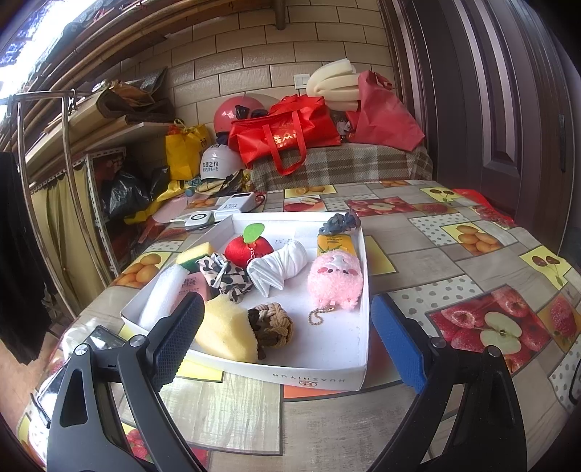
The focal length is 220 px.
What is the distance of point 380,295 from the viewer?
0.10 metres

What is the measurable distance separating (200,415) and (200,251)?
0.20 m

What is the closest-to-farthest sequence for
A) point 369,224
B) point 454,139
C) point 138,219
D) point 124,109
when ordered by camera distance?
point 369,224 < point 124,109 < point 454,139 < point 138,219

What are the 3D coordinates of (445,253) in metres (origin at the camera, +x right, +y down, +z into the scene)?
(0.258, 0.026, 0.300)

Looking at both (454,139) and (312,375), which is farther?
(454,139)

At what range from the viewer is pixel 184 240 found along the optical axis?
44.0cm

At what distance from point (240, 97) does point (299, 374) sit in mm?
1013

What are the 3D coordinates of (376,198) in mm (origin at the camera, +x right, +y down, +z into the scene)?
(237, -104, 562)

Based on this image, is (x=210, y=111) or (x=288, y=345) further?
(x=210, y=111)

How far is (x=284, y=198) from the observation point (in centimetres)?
64.0

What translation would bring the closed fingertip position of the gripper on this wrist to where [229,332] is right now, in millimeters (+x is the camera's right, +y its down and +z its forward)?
(-41, 32, 14)

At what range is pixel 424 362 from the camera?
0.190ft

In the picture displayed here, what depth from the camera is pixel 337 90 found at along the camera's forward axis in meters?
0.74

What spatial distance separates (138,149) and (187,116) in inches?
13.33

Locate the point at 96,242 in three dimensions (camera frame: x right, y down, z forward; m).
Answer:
(-0.895, 0.022, 0.767)

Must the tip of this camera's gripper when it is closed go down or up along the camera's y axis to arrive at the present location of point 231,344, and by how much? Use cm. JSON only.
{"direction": "down", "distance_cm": 4.2}

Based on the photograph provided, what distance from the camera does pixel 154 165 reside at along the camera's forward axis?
103.9 centimetres

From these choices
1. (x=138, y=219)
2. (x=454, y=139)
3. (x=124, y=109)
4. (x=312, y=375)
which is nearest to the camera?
(x=312, y=375)

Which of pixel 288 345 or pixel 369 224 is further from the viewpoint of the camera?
pixel 369 224

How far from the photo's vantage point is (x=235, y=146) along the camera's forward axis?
0.84 metres

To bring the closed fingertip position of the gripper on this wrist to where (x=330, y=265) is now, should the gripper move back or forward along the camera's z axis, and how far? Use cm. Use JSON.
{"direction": "forward", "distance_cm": 10.6}

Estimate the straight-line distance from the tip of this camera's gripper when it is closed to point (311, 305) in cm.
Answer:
12.0

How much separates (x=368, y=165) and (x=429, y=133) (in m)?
0.35

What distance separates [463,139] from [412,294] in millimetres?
895

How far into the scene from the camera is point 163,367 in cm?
6.1

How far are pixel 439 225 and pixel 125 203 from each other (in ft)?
3.73

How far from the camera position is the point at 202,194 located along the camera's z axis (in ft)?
2.84
